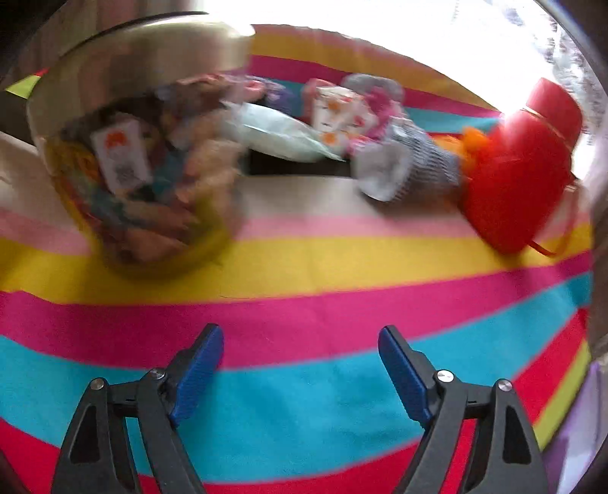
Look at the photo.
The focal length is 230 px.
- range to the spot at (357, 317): 12.7 cm
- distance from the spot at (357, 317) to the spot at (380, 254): 5.3 cm
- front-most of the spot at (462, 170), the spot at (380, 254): The spot at (380, 254)
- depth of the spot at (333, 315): 12.5 cm
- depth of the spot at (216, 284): 12.7 cm
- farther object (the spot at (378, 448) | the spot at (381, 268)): The spot at (381, 268)
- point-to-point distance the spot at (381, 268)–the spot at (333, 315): 5.1 cm
